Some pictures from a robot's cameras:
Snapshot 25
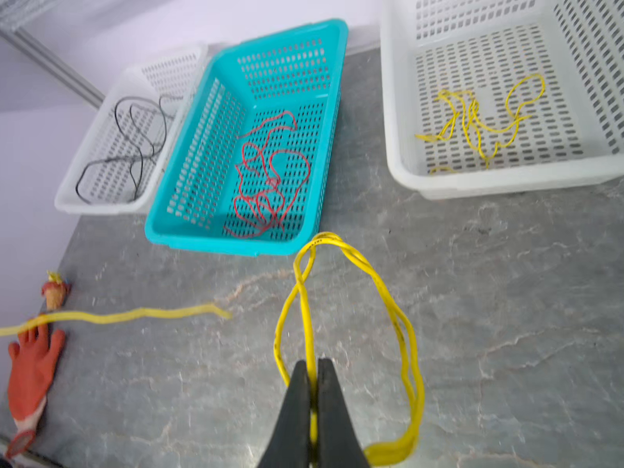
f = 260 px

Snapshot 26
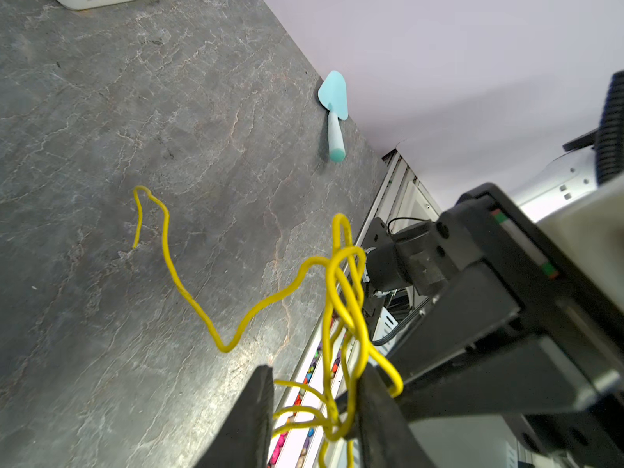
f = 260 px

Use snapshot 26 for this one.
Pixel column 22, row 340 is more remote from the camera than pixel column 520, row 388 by 0.092 m.
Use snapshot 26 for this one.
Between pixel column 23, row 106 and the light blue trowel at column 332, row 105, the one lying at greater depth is the light blue trowel at column 332, row 105.
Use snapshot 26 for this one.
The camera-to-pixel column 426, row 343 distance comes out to 0.096 m.
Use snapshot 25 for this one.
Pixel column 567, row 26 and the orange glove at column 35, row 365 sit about 0.988 m from each other.
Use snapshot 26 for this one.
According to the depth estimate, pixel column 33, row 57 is 0.226 m from the camera.
